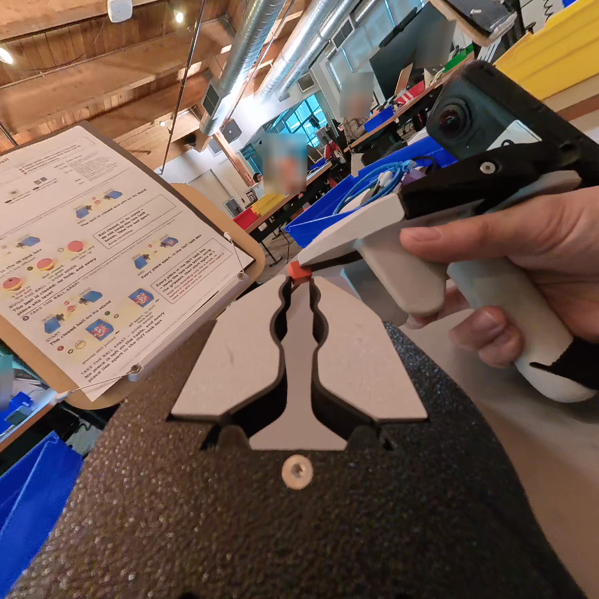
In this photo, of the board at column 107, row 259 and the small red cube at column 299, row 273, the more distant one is the board.
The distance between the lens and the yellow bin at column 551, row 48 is 429 millimetres.
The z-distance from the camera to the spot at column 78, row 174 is 423 millimetres.
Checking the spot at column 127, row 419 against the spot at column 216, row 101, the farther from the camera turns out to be the spot at column 216, row 101.
